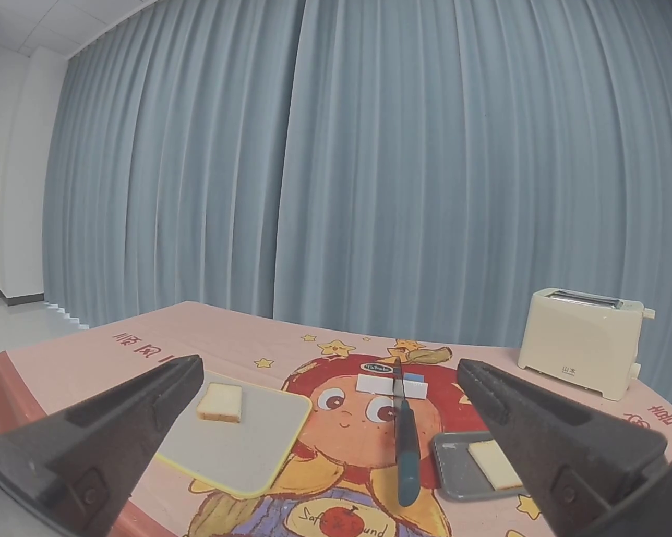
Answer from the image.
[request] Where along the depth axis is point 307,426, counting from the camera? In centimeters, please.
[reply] It's roughly 34.5 centimeters from the lens.
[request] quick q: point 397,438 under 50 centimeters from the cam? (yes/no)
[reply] Yes.
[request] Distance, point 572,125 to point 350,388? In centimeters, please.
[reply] Best guess: 130.0 centimeters.
